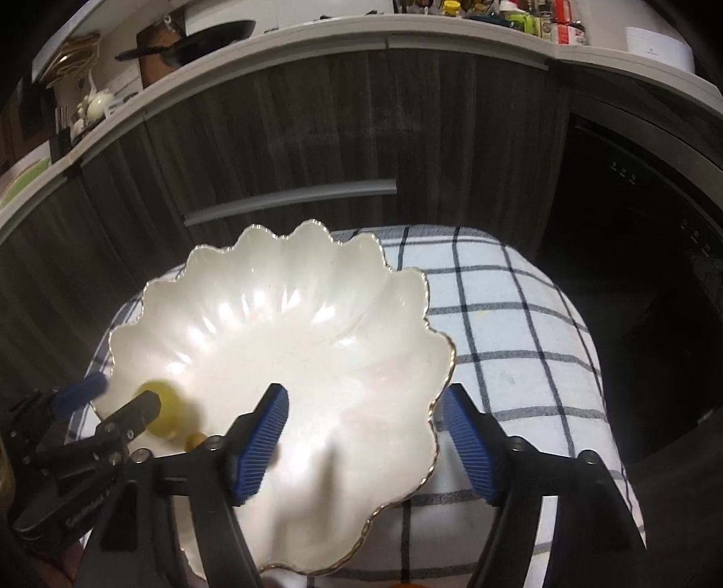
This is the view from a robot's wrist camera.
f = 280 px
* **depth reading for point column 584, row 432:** 144 millimetres.
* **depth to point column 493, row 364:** 202 millimetres.
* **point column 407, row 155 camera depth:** 524 millimetres.
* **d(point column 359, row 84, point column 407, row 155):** 187 millimetres.
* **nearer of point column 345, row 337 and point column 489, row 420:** Point column 489, row 420.
